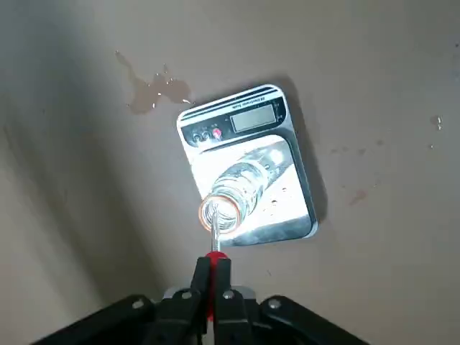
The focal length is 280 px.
Q: narrower than 300 millimetres, the electronic balance? True or false?
A: True.
Q: Please estimate the real-world length of the electronic balance, taking its longest visible dimension. Report lengths in millimetres.
A: Roughly 199 millimetres at its longest.
Q: Which lies at the greater depth: the red-topped dropper or the electronic balance?
A: The electronic balance, I'd say.
